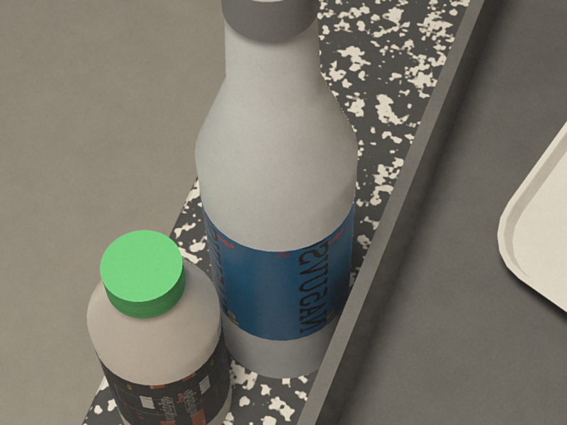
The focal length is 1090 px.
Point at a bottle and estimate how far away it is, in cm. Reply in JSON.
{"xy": [159, 334], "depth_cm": 40.4}
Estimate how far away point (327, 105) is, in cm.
36.9
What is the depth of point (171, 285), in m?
0.390
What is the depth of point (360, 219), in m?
0.544
